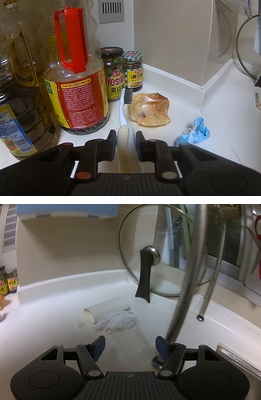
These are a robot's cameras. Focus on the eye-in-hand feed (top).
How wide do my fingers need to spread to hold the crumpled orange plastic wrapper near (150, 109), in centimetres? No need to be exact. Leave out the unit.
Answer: 8
